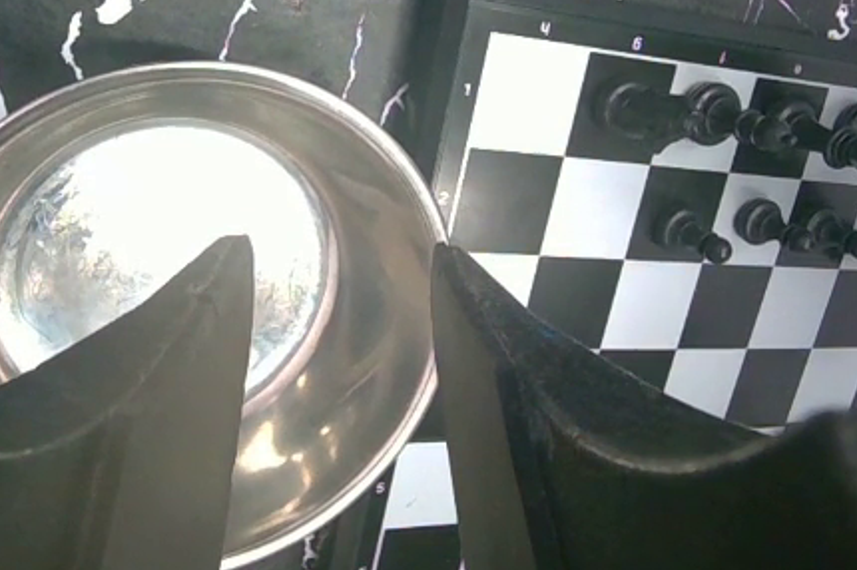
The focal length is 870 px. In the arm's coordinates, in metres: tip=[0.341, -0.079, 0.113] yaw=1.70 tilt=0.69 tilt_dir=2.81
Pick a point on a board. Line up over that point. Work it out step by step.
Board: at (768, 335)
Spot straight below the gripper: (228, 139)
Gap right in the image ≈ 0.191 m
Gap up in the image ≈ -0.085 m
Image right, in the arm's axes = (cos(yaw), sin(yaw)) = (cos(1.70), sin(1.70)) = (-0.129, 0.992)
Image up, in the arm's axes = (-sin(yaw), cos(yaw)) = (-0.992, -0.129)
Move = gap right × image right + gap up × image up = 0.191 × (-0.129, 0.992) + (-0.085) × (-0.992, -0.129) = (0.060, 0.200) m
Goal = tip + move = (0.341, -0.079) + (0.060, 0.200) = (0.401, 0.121) m
Length of the move = √(0.060² + 0.200²) = 0.209 m
Lined up before the move (within 0.02 m)? 0.209 ≥ 0.02, so no
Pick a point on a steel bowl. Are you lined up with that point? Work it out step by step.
Steel bowl: at (170, 156)
Spot straight below the gripper: (228, 139)
Gap right in the image ≈ -0.015 m
Gap up in the image ≈ -0.005 m
Image right, in the arm's axes = (cos(yaw), sin(yaw)) = (cos(1.70), sin(1.70)) = (-0.129, 0.992)
Image up, in the arm's axes = (-sin(yaw), cos(yaw)) = (-0.992, -0.129)
Move = gap right × image right + gap up × image up = -0.015 × (-0.129, 0.992) + (-0.005) × (-0.992, -0.129) = (0.007, -0.014) m
Goal = tip + move = (0.341, -0.079) + (0.007, -0.014) = (0.348, -0.093) m
Length of the move = √(0.007² + (-0.014)²) = 0.016 m
Lined up (within 0.02 m)? 0.016 < 0.02, so yes
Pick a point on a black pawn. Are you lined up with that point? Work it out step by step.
Black pawn: at (762, 226)
Spot straight below the gripper: (228, 139)
Gap right in the image ≈ 0.172 m
Gap up in the image ≈ -0.040 m
Image right, in the arm's axes = (cos(yaw), sin(yaw)) = (cos(1.70), sin(1.70)) = (-0.129, 0.992)
Image up, in the arm's axes = (-sin(yaw), cos(yaw)) = (-0.992, -0.129)
Move = gap right × image right + gap up × image up = 0.172 × (-0.129, 0.992) + (-0.040) × (-0.992, -0.129) = (0.017, 0.176) m
Goal = tip + move = (0.341, -0.079) + (0.017, 0.176) = (0.358, 0.097) m
Length of the move = √(0.017² + 0.176²) = 0.177 m
Lined up (within 0.02 m)? 0.177 ≥ 0.02, so no
